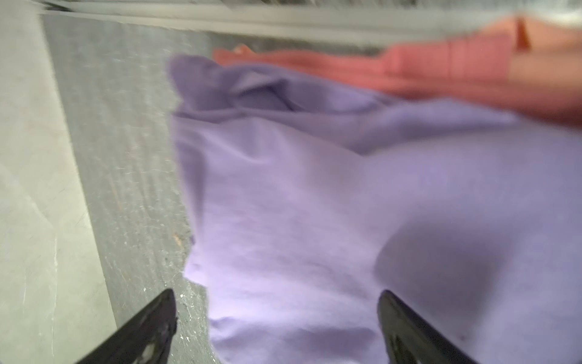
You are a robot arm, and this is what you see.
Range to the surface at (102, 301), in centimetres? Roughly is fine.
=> I'd say 64cm.
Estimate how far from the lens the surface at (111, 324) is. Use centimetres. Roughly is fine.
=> Close to 68cm.
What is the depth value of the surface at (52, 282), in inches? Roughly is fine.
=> 20in from the camera.
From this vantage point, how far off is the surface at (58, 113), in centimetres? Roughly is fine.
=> Depth: 41cm.
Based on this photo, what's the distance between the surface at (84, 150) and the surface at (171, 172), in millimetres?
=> Somewhere around 272mm.
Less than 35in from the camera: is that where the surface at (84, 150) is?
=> Yes
